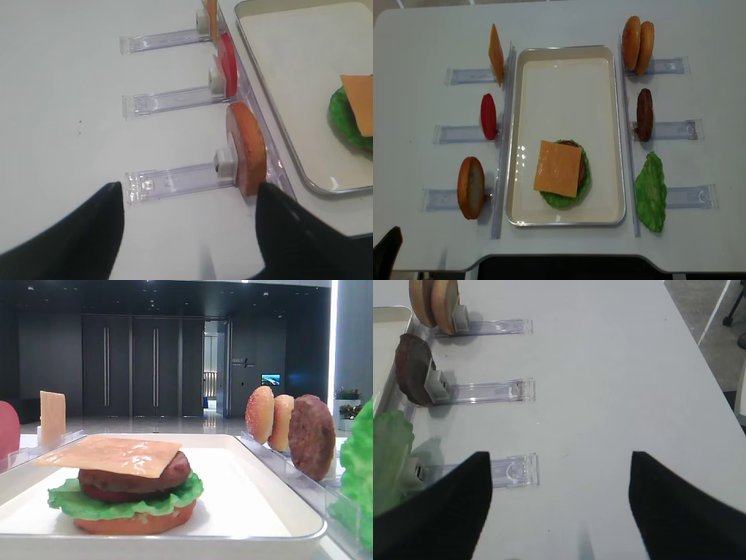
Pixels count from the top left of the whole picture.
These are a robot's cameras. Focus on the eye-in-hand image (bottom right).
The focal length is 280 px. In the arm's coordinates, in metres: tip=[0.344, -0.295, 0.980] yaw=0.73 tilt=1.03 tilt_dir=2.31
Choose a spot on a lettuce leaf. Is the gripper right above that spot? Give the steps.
Lettuce leaf: at (391, 454)
Going straight down, the gripper lands at: (562, 556)
Error right in the picture ≈ -0.150 m
Error up in the picture ≈ 0.069 m
Picture right, in the arm's axes = (cos(yaw), sin(yaw)) = (cos(0.73), sin(0.73)) = (0.745, 0.667)
Picture up, in the arm's axes = (-sin(yaw), cos(yaw)) = (-0.667, 0.745)
Move = error right × picture right + error up × picture up = -0.150 × (0.745, 0.667) + 0.069 × (-0.667, 0.745) = (-0.158, -0.049) m
Goal = tip + move = (0.344, -0.295) + (-0.158, -0.049) = (0.186, -0.344) m
Length of the move = √((-0.158)² + (-0.049)²) = 0.165 m
Lined up (within 0.02 m)? 0.165 ≥ 0.02, so no
